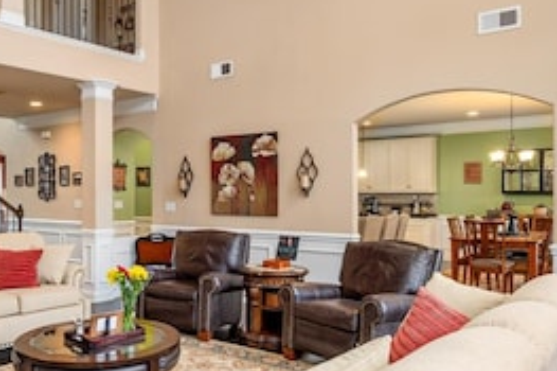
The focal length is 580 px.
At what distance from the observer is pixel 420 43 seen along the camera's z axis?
5903mm

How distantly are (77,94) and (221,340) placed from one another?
4.14 m

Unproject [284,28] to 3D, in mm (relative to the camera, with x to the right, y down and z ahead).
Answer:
(10, -1744, 6722)

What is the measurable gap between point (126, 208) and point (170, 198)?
3.61m

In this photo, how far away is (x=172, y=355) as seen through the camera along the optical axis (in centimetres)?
322

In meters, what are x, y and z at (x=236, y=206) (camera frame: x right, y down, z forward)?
(-0.56, 0.27, 6.97)

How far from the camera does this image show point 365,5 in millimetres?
6218

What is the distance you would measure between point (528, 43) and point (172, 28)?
423cm

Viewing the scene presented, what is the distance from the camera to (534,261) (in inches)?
264

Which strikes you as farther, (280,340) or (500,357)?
(280,340)

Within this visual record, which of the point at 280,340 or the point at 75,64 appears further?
the point at 75,64

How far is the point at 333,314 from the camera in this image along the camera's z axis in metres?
4.37

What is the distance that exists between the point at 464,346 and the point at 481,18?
4.70m

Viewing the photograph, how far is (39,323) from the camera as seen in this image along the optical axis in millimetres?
4482

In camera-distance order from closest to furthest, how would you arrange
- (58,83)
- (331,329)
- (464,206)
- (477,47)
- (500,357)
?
(500,357) → (331,329) → (477,47) → (58,83) → (464,206)

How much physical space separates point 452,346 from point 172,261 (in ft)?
17.0

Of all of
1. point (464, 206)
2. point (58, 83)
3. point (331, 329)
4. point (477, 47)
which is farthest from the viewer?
point (464, 206)

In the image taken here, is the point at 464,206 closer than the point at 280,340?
No

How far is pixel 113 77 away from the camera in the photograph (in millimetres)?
7032

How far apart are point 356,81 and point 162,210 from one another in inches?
122

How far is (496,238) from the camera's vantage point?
281 inches

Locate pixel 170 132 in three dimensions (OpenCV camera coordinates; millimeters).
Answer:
(-1477, -688, 7596)

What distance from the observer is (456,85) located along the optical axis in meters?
5.70
